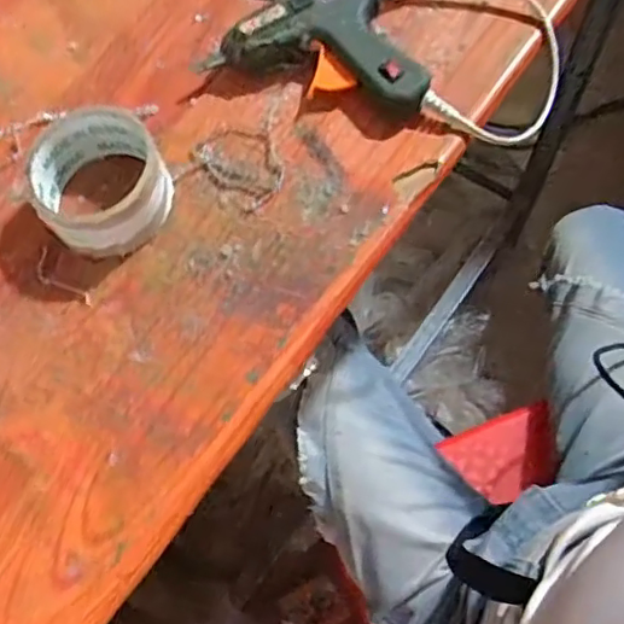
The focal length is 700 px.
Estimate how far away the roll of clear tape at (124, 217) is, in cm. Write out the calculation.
Edges: (100, 106), (100, 258)
True span ≈ 9.9 cm
Span in pixels = 258 − 106 = 152 px
Distance from the camera = focal length × true span ÷ span in pixels = 700 × 9.9 ÷ 152 = 45.6 cm
